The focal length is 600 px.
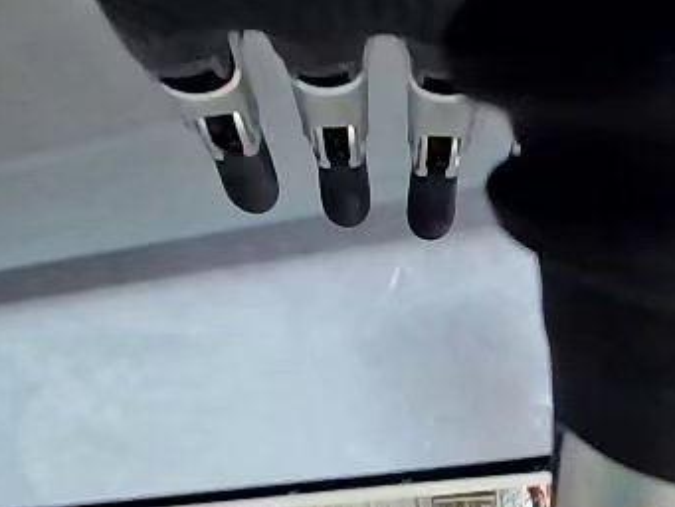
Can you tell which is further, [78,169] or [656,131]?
[78,169]

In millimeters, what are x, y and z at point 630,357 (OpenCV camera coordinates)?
(32, 11, 62)

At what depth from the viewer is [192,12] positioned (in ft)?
0.232

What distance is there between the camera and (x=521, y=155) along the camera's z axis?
0.063 meters

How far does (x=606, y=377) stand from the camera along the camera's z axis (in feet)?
0.216

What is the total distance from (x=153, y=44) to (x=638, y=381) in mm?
68

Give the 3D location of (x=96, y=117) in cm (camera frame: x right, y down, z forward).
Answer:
(-5.9, -3.3, 16.6)

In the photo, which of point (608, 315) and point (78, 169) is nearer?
point (608, 315)

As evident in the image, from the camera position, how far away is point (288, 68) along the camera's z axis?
13.2 centimetres

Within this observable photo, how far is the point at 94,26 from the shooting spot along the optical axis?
0.166 m

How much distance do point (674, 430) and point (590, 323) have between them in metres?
0.018

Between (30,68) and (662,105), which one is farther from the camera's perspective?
(30,68)

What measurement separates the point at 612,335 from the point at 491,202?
0.065 feet

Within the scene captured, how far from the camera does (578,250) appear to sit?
58 millimetres

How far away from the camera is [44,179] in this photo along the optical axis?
183mm

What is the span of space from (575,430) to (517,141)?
39mm

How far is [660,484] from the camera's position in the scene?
0.230ft
